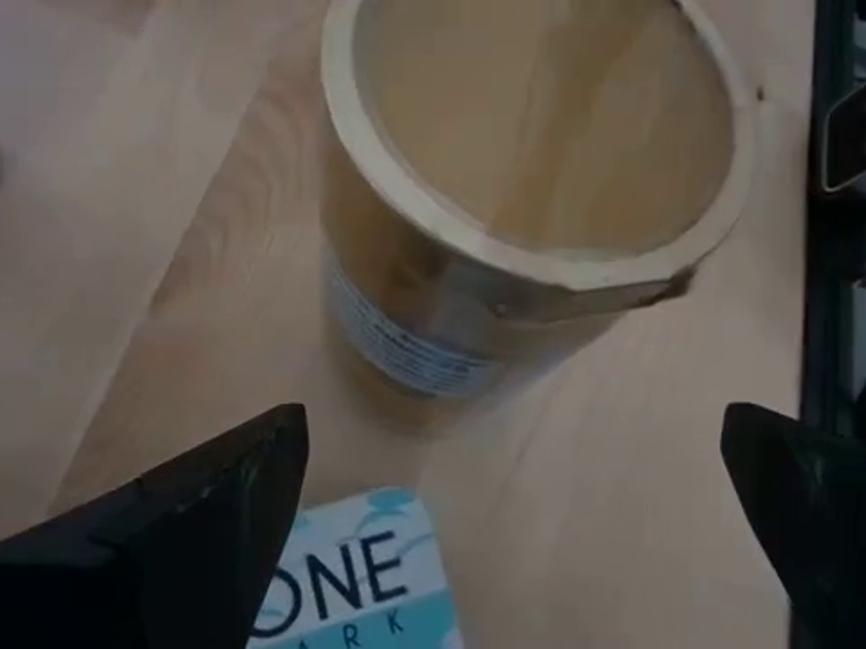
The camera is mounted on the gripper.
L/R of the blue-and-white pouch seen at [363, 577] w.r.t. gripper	Left.
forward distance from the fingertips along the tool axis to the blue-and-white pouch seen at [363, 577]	1.7 centimetres.
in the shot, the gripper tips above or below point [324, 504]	Above.
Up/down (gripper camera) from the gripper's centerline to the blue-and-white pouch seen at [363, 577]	Down.
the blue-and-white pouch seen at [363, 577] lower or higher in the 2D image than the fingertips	Lower.
